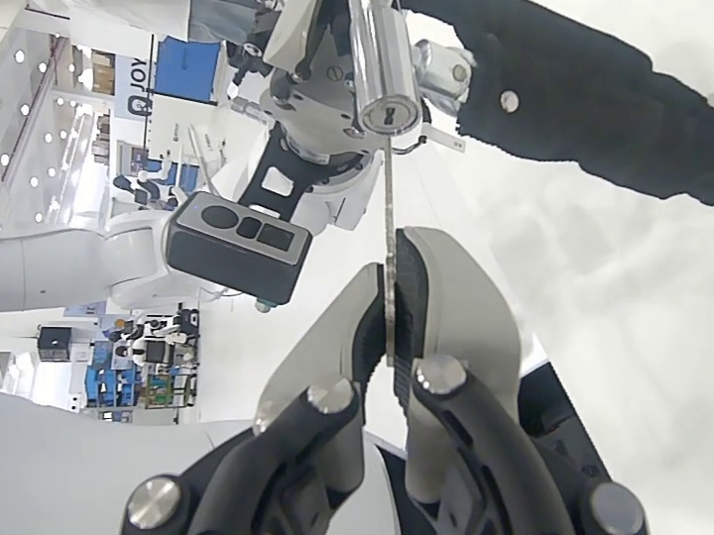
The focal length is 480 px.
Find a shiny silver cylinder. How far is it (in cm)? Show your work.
Location: (388, 103)
Edges: (354, 60), (412, 53)
Size in the image = √((412 − 354)² + (60 − 53)²) = 58 px
True size ≈ 1.7 cm
Depth = focal length × true size ÷ size in the image = 480 × 1.7 ÷ 58 = 14.1 cm
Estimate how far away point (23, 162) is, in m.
5.059
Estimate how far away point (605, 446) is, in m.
0.326
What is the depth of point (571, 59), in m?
0.185
